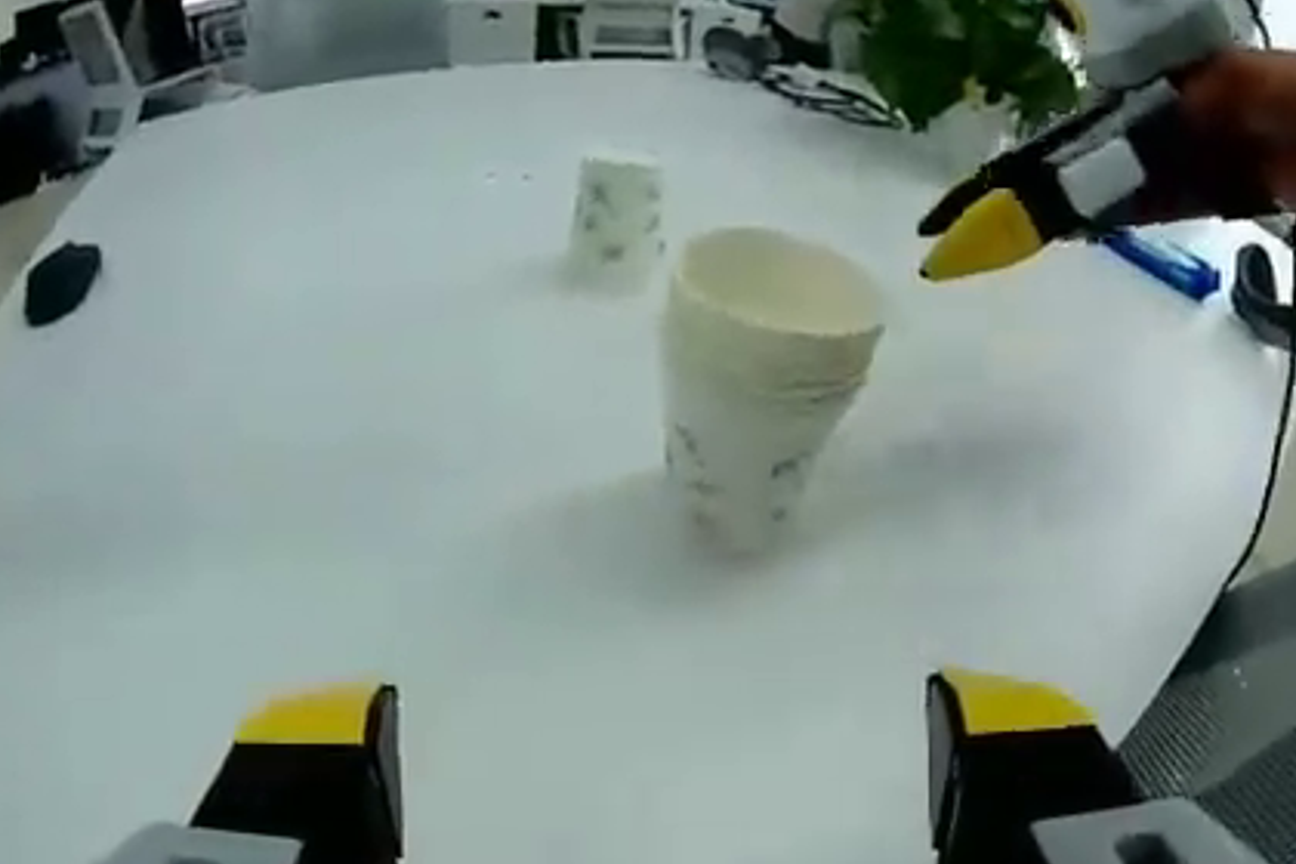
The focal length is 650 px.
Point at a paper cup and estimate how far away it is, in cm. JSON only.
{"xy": [618, 202], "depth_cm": 38.5}
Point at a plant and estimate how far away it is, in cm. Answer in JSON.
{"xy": [945, 32], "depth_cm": 62.5}
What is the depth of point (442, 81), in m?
0.916
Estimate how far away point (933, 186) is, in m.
0.714
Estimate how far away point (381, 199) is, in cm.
52.0
